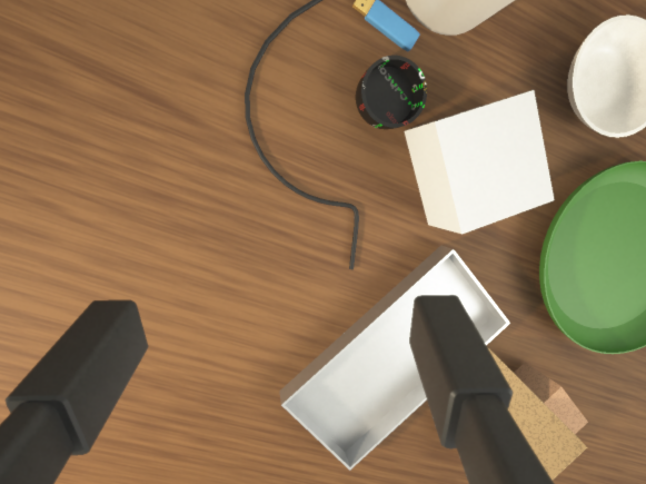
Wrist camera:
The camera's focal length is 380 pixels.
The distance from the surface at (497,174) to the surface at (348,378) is 202 mm.
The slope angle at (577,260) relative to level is 0°.
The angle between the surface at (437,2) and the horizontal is 90°.
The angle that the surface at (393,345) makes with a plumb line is 90°.
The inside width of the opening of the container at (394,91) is 45 mm.
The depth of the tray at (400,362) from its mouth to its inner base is 18 mm.
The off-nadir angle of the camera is 14°.
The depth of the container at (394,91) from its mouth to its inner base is 16 mm.
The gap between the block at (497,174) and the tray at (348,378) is 20 mm.
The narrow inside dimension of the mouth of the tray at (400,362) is 83 mm.
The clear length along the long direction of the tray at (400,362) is 180 mm.
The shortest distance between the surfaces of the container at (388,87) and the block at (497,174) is 5 mm.
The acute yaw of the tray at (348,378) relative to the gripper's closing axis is 40°.
